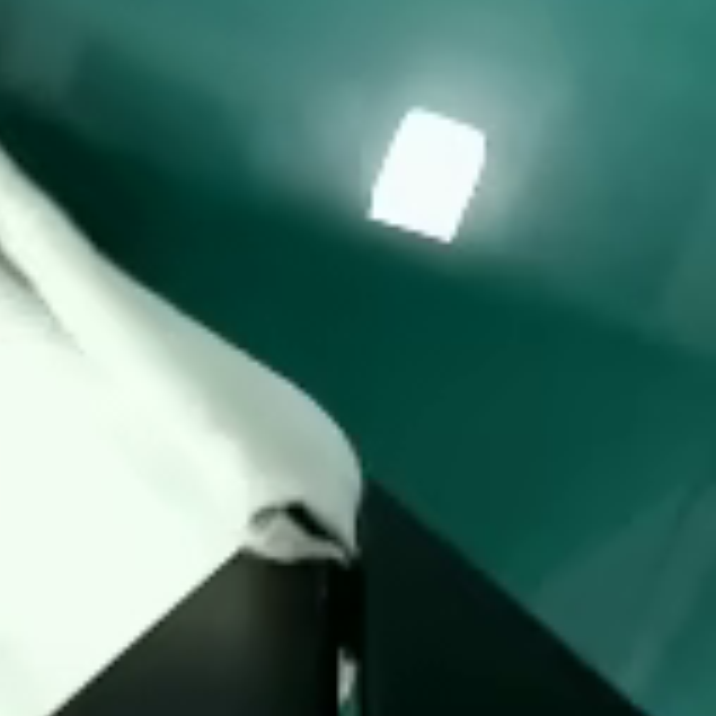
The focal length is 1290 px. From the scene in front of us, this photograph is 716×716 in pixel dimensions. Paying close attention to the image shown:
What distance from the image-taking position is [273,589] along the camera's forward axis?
0.434 feet

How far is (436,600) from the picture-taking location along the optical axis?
13.0 centimetres

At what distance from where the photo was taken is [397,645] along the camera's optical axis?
0.120 meters

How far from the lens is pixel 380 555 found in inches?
5.64

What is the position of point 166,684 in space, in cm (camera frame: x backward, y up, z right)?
(-11.0, -2.8, -1.6)

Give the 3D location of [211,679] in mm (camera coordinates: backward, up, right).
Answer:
(-111, -28, -13)

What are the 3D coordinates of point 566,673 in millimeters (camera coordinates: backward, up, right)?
(-115, -27, 18)

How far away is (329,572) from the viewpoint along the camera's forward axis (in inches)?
5.49

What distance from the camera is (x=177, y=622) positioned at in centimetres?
12.3

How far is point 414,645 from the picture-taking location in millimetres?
121

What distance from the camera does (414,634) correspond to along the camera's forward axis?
0.123m

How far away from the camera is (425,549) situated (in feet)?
0.474
